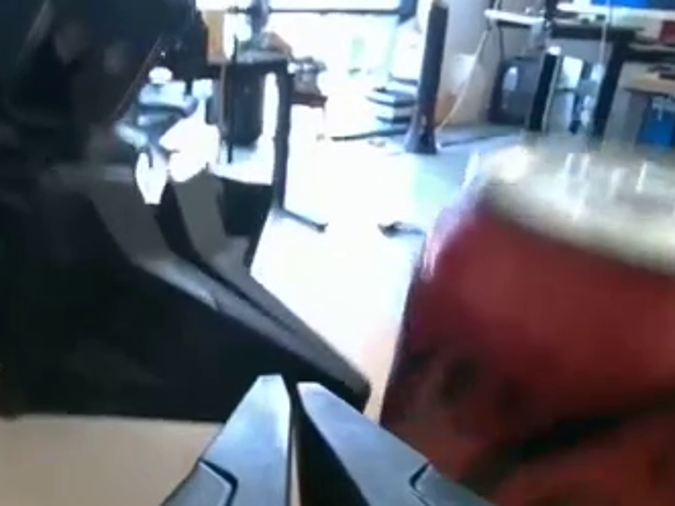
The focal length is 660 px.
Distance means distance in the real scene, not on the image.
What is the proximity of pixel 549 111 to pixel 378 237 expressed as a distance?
1.52 metres

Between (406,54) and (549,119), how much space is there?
1.34 meters

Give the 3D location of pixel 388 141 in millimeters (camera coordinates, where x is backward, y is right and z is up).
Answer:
(-4765, 334, 770)

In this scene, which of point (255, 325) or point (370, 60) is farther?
point (370, 60)

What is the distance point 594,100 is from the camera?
3.25 meters

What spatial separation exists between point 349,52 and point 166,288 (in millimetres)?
4726

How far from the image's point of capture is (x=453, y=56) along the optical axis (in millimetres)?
4798

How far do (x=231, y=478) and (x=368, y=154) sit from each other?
14.532ft

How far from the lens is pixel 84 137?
0.17 meters

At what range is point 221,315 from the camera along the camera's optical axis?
0.14m

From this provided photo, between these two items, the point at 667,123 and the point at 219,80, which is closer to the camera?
the point at 219,80

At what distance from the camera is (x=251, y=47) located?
2.96 metres

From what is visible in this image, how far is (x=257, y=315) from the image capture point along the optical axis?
0.15 metres

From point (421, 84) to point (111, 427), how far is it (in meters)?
4.57

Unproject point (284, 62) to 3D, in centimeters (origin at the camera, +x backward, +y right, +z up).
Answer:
(-279.9, -23.1, 79.2)

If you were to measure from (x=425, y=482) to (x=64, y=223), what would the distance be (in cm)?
9.9

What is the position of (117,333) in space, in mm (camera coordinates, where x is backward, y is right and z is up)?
(-142, -49, -18)

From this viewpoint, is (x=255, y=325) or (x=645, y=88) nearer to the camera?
(x=255, y=325)

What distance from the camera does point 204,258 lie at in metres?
0.16

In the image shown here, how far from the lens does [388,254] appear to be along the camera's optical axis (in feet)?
9.52

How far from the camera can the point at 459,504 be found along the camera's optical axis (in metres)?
0.07

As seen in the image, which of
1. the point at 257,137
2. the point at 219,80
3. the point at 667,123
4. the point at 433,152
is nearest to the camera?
the point at 219,80

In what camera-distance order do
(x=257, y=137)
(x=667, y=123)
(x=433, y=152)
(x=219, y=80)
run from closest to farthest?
1. (x=219, y=80)
2. (x=667, y=123)
3. (x=257, y=137)
4. (x=433, y=152)
